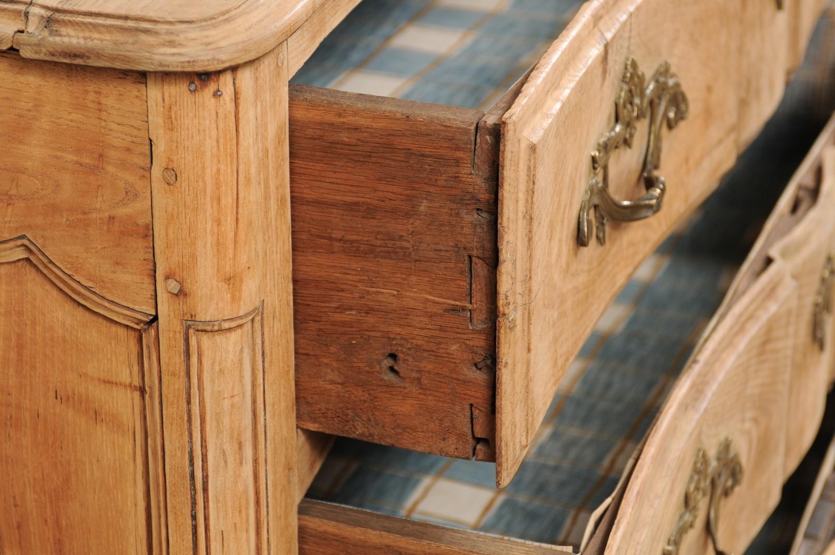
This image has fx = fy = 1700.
What distance is the brass hardware at 622,133 from the camera at?
around 80.1 cm
Is the distance from the camera to the spot at pixel 80,34 greater than the distance to the spot at pixel 407,2?
no
what depth is the spot at pixel 143,168 at
around 67.7 cm
How far away does the spot at pixel 391,331 sit from the point where this was shot?
around 73.5 cm
what is distance between the spot at pixel 80,34 and the brass hardware at 622,133
around 27.1 cm
